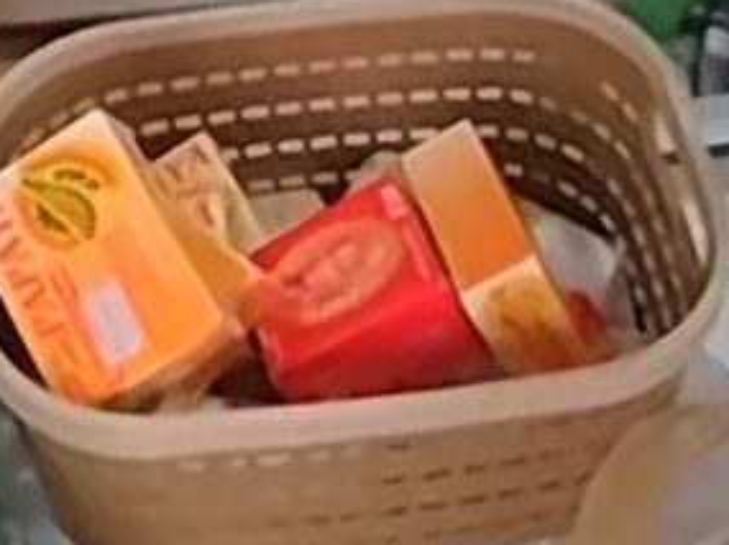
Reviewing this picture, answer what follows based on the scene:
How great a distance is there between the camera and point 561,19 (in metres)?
0.558

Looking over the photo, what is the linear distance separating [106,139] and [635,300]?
19.8cm

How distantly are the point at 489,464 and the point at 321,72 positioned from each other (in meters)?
0.153

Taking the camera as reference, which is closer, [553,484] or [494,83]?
[553,484]

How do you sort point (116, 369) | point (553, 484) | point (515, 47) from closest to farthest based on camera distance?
point (116, 369)
point (553, 484)
point (515, 47)

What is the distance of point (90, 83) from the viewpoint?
1.865 ft

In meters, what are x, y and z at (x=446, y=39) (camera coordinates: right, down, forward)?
(0.027, -0.078, 0.584)

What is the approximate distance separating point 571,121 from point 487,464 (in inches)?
5.64

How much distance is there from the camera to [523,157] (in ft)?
2.000

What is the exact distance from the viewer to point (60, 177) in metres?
0.485

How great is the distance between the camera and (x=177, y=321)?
0.473 metres

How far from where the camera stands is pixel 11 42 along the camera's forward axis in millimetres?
1962

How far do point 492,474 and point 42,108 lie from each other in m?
0.187

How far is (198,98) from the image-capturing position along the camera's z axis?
58.1cm

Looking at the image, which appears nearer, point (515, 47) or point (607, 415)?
point (607, 415)

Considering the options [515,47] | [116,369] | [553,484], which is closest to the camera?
[116,369]

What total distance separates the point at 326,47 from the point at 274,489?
0.158m

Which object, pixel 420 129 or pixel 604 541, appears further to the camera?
pixel 420 129

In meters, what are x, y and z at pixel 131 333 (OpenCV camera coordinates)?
(-0.063, 0.017, 0.472)

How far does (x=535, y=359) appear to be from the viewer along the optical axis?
1.669 feet

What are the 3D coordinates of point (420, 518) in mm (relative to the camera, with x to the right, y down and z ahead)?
(17, 73, 522)

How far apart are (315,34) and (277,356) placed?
128mm

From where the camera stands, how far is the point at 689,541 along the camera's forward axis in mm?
722
